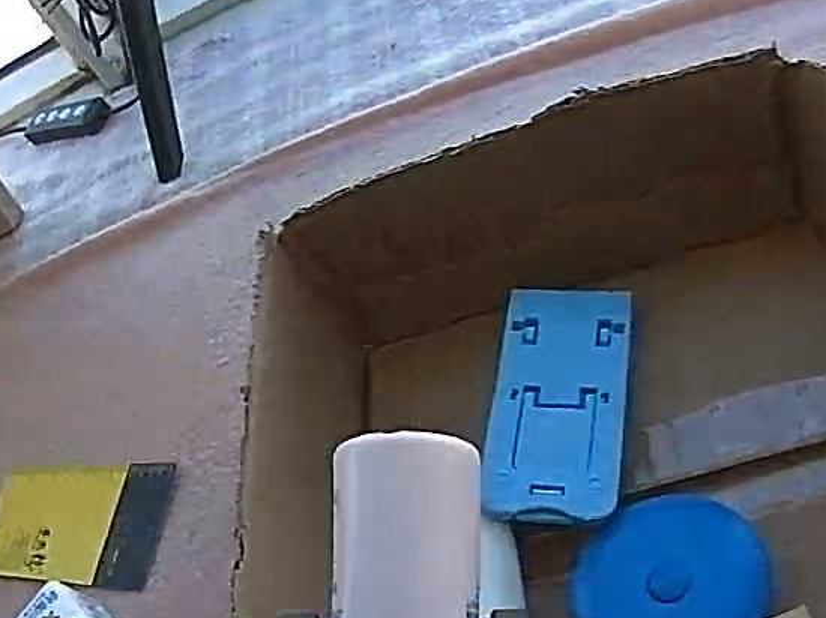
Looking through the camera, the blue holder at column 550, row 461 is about 24.0cm away.
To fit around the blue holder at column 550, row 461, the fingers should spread 3.6cm.
